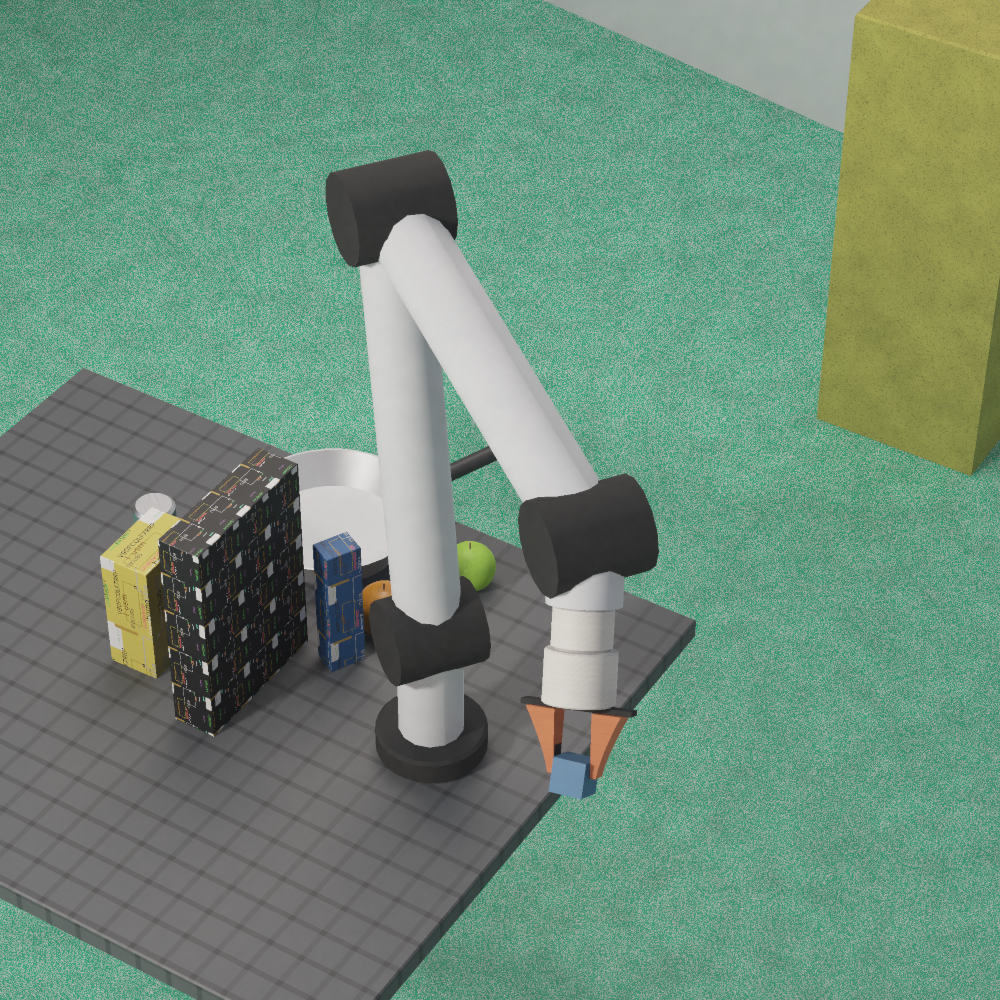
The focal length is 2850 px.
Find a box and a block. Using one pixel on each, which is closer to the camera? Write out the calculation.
Box: at (234, 590), depth ≈ 329.5 cm
Block: at (572, 776), depth ≈ 285.8 cm
Depths: 285.8 < 329.5
Answer: block
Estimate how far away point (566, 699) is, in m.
2.834
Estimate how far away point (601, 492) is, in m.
2.827
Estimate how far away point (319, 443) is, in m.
4.936
